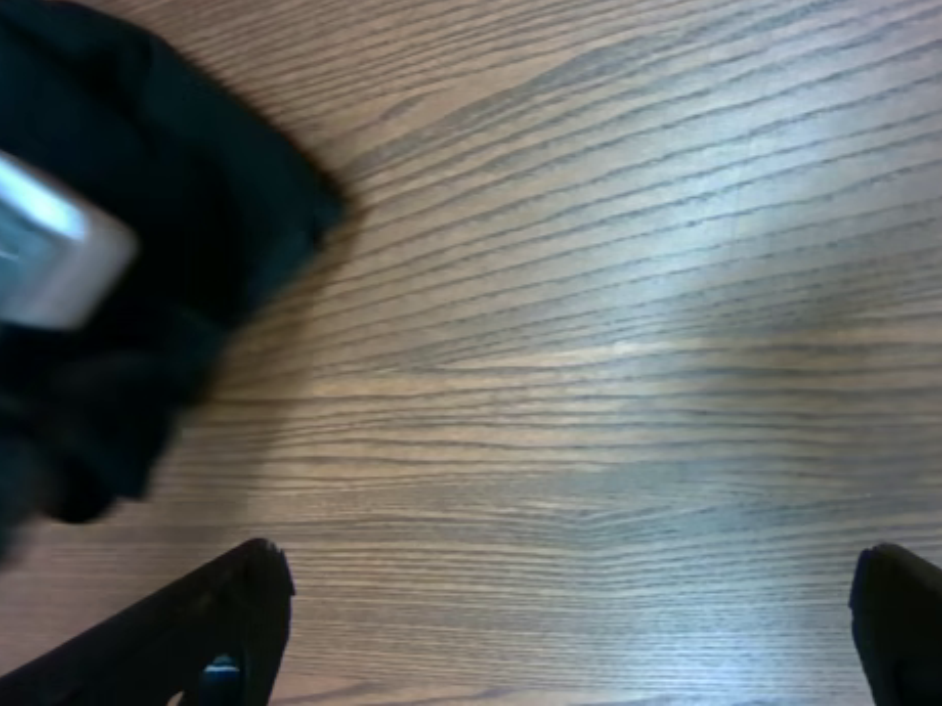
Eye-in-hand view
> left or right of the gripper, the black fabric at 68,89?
Left.
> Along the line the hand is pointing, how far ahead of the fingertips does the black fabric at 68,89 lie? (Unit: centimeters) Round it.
24 centimeters.
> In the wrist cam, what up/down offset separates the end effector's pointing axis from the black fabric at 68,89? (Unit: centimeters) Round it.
Up 5 centimeters.
